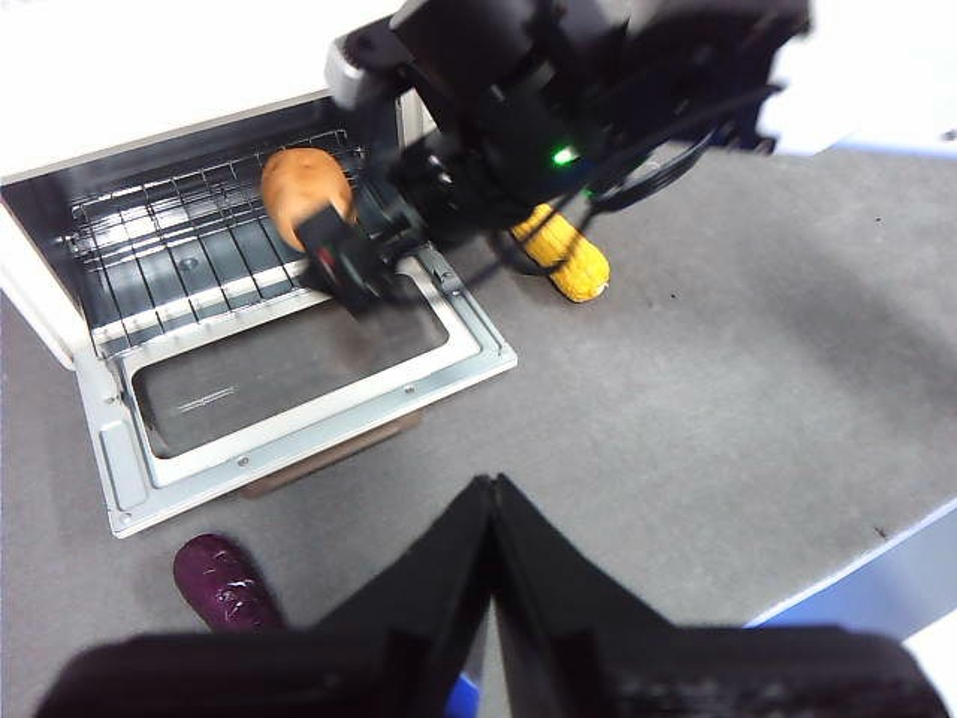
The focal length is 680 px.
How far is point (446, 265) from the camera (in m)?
0.575
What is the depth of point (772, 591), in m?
0.461
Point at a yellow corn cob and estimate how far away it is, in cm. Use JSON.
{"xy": [583, 277], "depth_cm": 57.2}
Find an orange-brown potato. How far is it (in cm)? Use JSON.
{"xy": [304, 180], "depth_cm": 47.6}
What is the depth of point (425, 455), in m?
0.511
